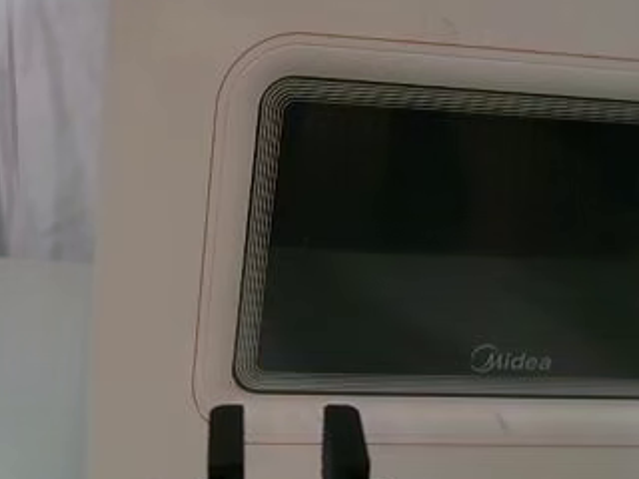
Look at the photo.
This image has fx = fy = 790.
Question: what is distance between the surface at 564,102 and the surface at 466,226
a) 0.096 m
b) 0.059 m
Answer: b)

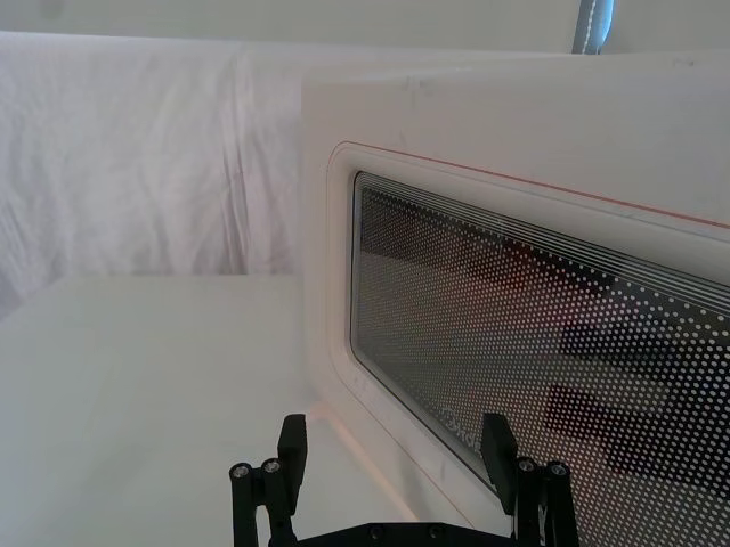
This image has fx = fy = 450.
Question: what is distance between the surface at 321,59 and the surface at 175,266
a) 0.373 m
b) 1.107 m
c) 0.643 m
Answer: a)

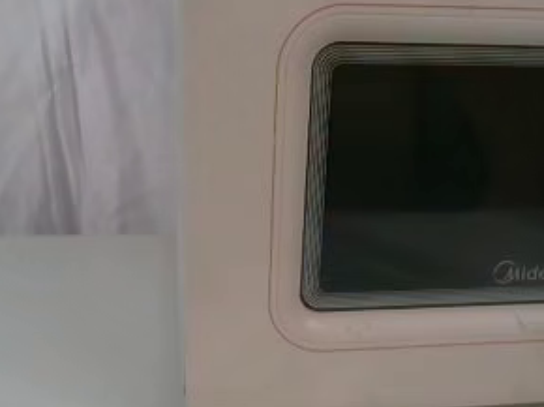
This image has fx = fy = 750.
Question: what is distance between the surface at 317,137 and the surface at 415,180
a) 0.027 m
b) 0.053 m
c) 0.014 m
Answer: b)

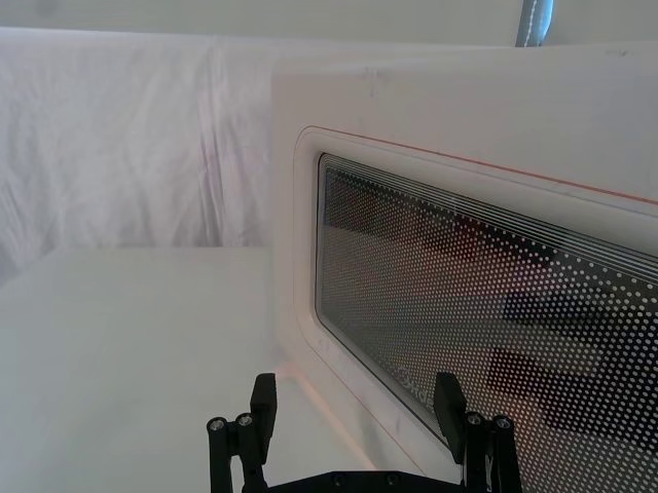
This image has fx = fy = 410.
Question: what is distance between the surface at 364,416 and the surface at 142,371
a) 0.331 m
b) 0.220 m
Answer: b)

